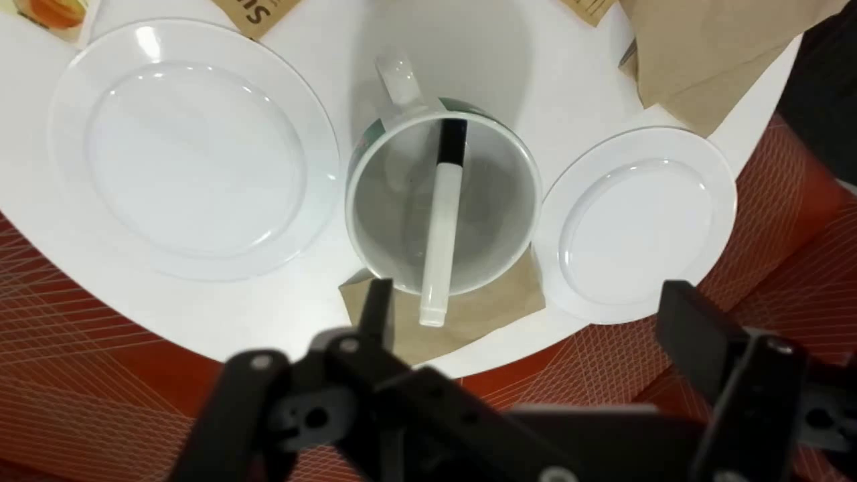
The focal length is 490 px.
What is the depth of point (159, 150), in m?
0.334
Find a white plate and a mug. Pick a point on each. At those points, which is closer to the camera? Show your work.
White plate: at (638, 211), depth ~ 42.1 cm
Mug: at (394, 159), depth ~ 36.5 cm
Compare the depths: 36.5 < 42.1
Closer to the camera: mug
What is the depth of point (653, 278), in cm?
46.0
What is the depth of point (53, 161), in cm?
32.9
